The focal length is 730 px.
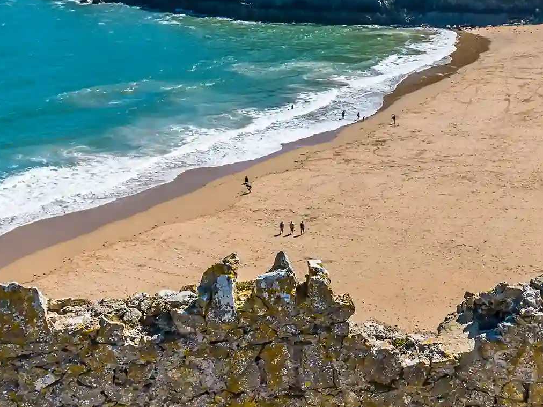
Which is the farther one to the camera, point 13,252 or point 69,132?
point 69,132

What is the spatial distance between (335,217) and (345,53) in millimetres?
39617

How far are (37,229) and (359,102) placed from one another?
23999mm

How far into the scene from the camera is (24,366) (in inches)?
299

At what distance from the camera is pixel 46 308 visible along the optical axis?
25.8ft

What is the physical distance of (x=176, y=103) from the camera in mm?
45956

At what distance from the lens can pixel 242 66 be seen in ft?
191

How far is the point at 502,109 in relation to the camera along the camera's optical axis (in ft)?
132

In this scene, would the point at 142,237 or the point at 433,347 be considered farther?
the point at 142,237

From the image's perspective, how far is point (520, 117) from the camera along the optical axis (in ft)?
126

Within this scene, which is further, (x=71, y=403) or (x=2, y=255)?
(x=2, y=255)

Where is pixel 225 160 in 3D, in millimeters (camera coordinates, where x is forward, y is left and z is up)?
(34748, 2088, 2028)

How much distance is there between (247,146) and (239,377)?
96.7ft

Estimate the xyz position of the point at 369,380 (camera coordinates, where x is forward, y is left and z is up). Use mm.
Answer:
(7887, -1073, -1914)

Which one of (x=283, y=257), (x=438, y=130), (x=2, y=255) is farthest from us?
(x=438, y=130)

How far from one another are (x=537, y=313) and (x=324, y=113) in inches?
1431

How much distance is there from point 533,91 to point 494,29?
1253 inches

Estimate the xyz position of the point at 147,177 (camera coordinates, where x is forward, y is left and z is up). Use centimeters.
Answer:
(3262, 533, 116)

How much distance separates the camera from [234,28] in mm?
77822

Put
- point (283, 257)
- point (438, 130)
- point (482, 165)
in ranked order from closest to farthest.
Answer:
1. point (283, 257)
2. point (482, 165)
3. point (438, 130)

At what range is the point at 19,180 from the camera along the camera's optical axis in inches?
1279

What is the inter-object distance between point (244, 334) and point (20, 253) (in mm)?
19441

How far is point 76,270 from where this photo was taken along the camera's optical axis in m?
23.5
